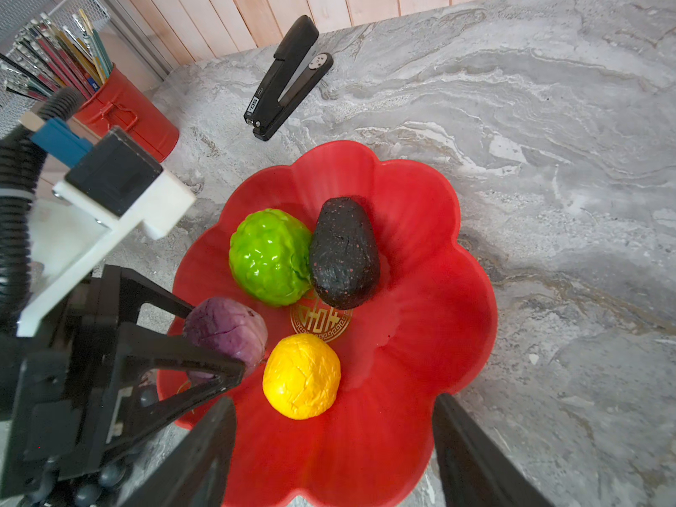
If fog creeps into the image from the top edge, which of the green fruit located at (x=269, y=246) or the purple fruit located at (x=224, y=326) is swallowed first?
The green fruit
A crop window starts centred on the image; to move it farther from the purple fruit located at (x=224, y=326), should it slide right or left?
Right
